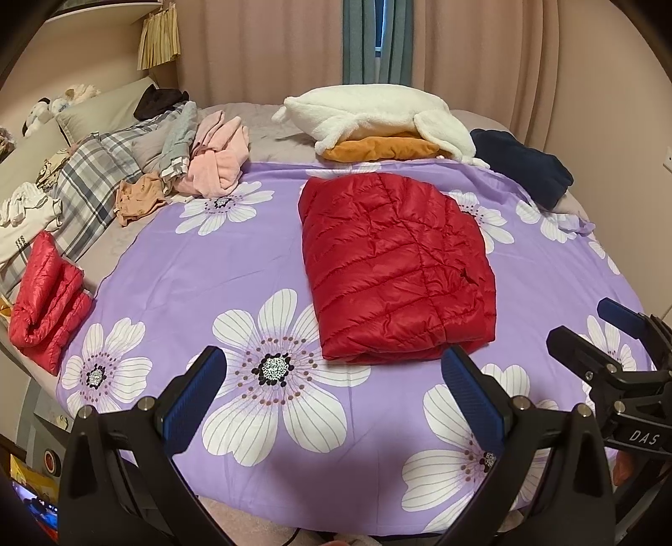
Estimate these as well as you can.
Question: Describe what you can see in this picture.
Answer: A folded red quilted item lies on a purple sheet with big white flowers, spread over a bed. Clothes and other soft items are piled around the edges, with curtains behind. Two dark gripper jaws with blue pads reach in from the bottom.

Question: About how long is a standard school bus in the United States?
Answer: A full-size American school bus is usually about 35 to 40 feet long.

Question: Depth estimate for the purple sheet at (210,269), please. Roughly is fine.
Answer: 415 mm

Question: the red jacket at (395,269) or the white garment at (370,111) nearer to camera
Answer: The red jacket

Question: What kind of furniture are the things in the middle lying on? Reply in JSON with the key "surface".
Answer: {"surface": "bed"}

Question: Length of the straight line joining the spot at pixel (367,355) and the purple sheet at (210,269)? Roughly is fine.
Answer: 308 mm

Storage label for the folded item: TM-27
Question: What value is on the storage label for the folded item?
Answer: The storage label says TM-27.

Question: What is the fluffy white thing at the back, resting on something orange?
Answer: A soft, plush white item, like a pillow

